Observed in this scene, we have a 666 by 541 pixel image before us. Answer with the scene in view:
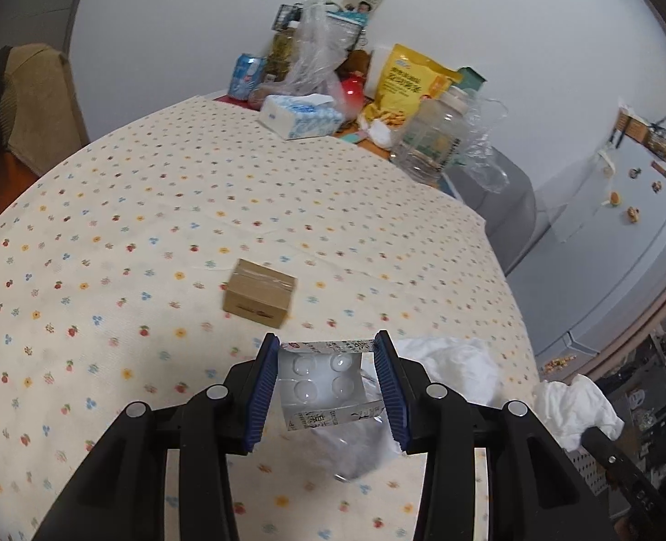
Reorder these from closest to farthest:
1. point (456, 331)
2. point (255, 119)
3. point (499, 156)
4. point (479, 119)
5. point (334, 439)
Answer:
point (334, 439) → point (456, 331) → point (255, 119) → point (479, 119) → point (499, 156)

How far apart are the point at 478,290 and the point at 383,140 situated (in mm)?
449

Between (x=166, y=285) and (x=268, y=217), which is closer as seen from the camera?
(x=166, y=285)

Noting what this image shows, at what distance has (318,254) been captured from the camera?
27.6 centimetres

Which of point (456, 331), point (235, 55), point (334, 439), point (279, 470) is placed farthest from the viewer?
point (235, 55)

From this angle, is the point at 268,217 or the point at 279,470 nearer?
the point at 279,470

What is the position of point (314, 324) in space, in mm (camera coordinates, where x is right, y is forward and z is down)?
(-15, 218, 43)

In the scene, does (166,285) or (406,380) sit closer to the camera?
(406,380)

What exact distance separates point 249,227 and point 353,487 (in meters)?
0.238

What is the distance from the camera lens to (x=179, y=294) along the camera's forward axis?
7.28 inches

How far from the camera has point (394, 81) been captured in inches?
24.99

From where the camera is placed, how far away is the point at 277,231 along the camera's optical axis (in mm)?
275

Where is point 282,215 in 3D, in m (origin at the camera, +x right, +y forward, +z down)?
(-0.054, 0.296, -0.059)

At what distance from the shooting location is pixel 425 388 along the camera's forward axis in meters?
0.080

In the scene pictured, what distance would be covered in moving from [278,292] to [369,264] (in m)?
0.134

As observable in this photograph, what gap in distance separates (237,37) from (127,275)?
1.021m

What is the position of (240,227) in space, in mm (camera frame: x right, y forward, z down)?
(-89, 258, -42)

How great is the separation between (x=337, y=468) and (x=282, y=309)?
0.114 metres

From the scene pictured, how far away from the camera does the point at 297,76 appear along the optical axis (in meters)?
0.524

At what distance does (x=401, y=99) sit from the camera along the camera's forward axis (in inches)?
25.83

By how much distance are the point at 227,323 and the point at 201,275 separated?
48 millimetres

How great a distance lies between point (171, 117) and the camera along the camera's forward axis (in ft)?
1.210

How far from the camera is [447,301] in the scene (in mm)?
315
